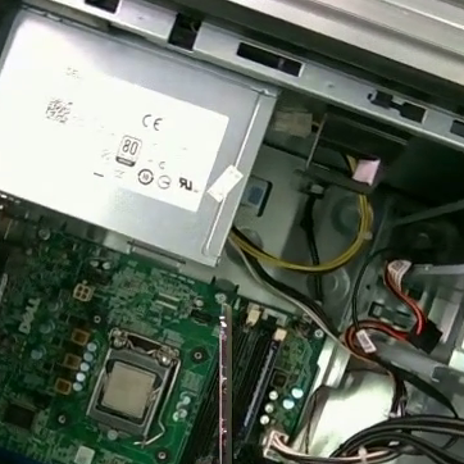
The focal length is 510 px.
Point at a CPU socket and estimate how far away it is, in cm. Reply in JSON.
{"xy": [140, 367], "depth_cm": 35.2}
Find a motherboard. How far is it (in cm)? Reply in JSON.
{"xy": [83, 418], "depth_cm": 35.7}
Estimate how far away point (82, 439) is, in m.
0.357
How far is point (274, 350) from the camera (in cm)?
34.2
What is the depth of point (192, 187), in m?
0.214
